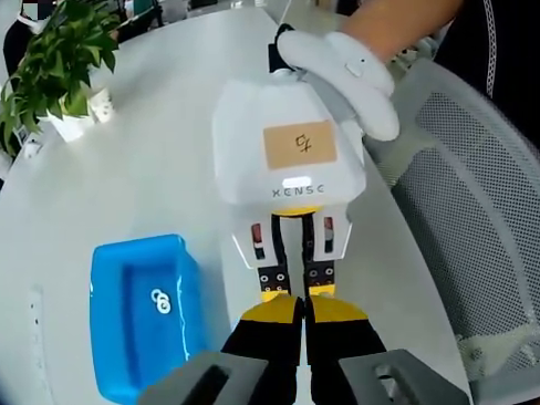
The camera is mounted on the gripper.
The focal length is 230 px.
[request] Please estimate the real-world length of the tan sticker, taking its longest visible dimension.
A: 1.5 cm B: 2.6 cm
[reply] B
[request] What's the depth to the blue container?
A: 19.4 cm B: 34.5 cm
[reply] A
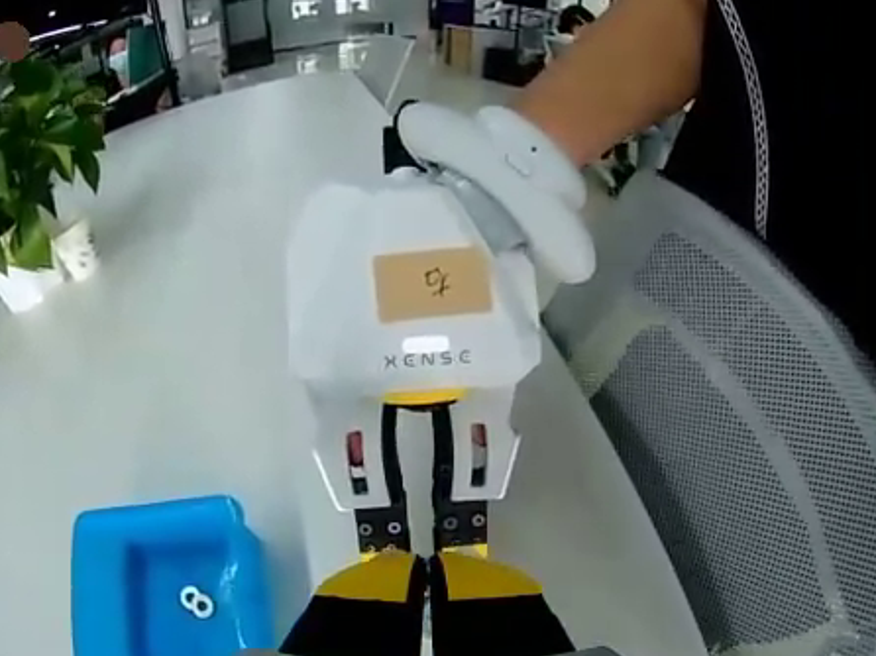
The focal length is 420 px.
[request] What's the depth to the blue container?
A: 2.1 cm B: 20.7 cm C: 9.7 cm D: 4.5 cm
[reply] B
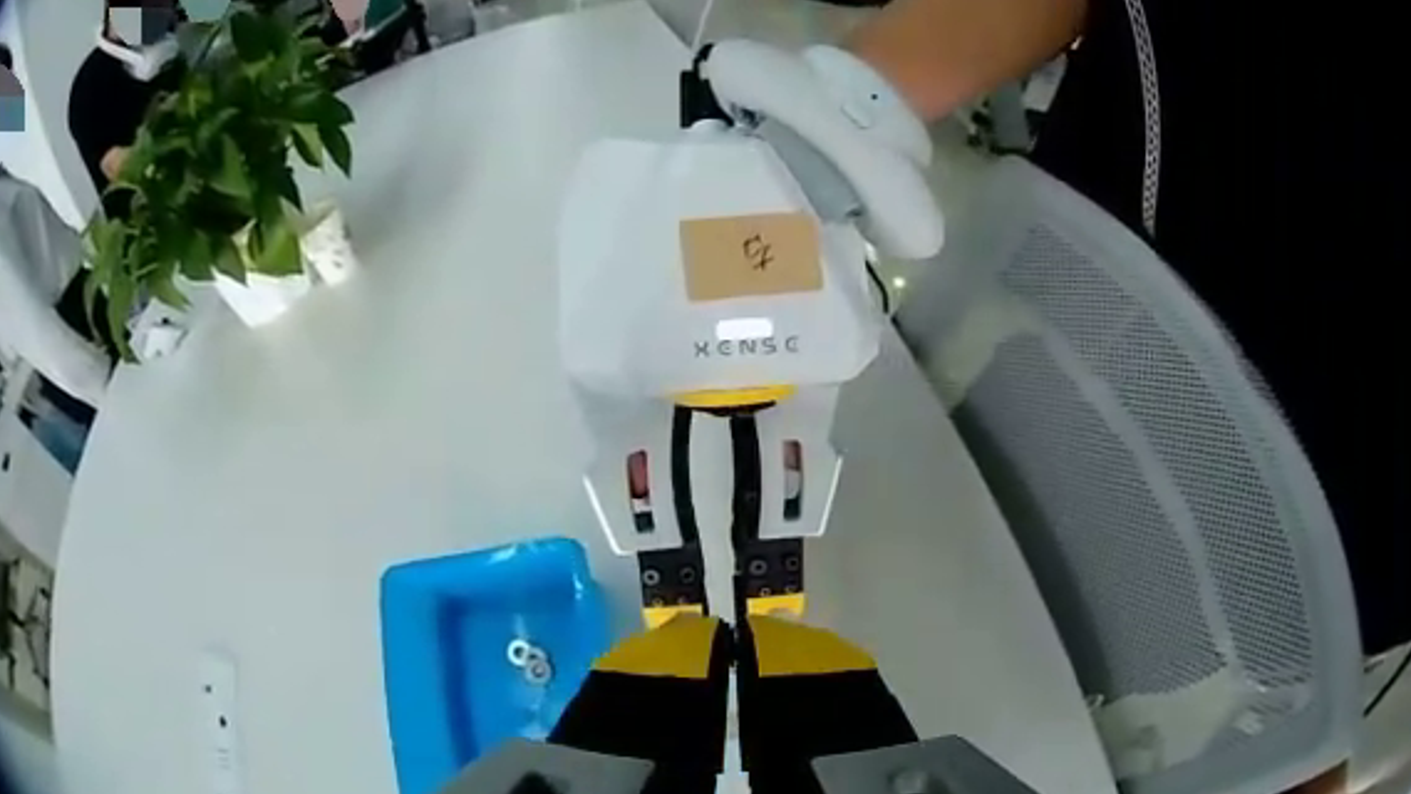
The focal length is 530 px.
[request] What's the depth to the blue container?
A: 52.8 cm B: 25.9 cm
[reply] B
